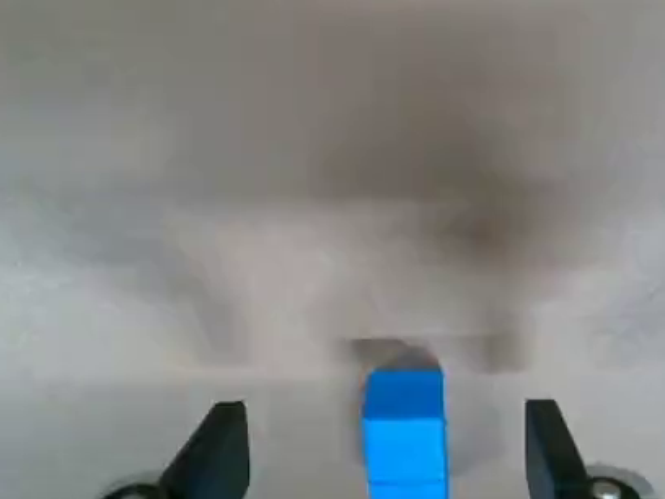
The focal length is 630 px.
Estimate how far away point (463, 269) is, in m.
0.157
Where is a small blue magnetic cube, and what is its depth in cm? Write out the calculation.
Pixel: (401, 452)
Endpoints: (404, 370), (404, 481)
Size in the image = 481 - 370 = 111 px
Real size: about 2.6 cm
Distance = focal length * real size / size in the image = 630 * 2.6 / 111 = 14.8 cm
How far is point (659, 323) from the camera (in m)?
0.161
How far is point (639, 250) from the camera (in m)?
0.155
